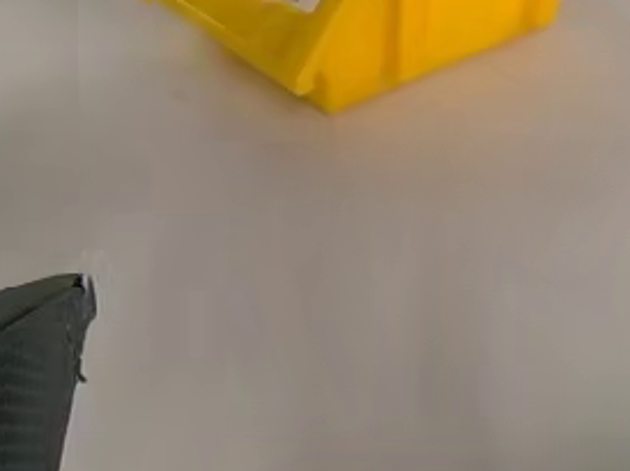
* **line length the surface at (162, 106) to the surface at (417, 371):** 18.4 centimetres
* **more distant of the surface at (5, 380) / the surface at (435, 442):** The surface at (435, 442)
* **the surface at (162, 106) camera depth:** 39.7 centimetres
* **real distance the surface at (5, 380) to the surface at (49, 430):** 1.2 centimetres
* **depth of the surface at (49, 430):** 8.8 centimetres
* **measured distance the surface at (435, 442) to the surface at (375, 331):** 4.7 centimetres
